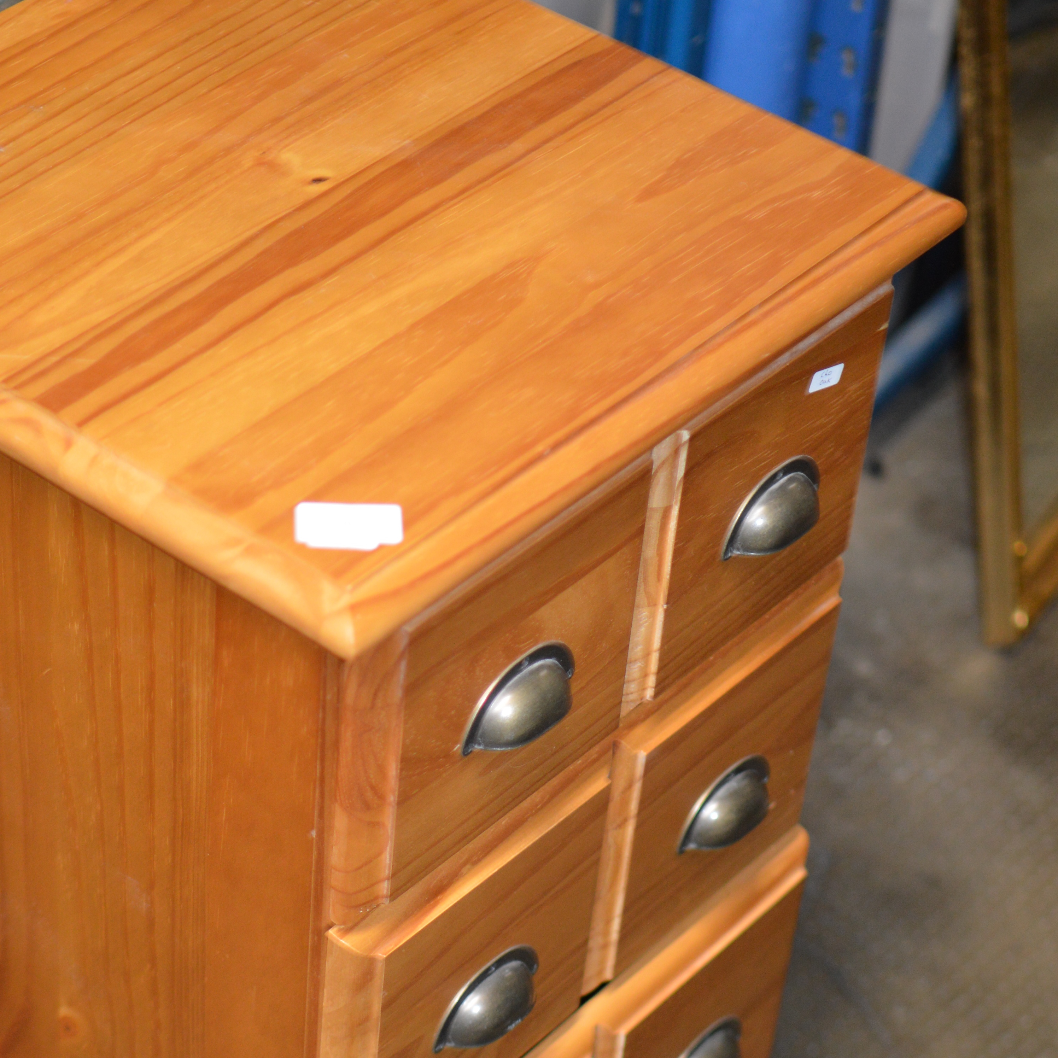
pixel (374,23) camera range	6.0 feet
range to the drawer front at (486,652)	5.4 feet
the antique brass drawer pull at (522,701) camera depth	5.5 feet
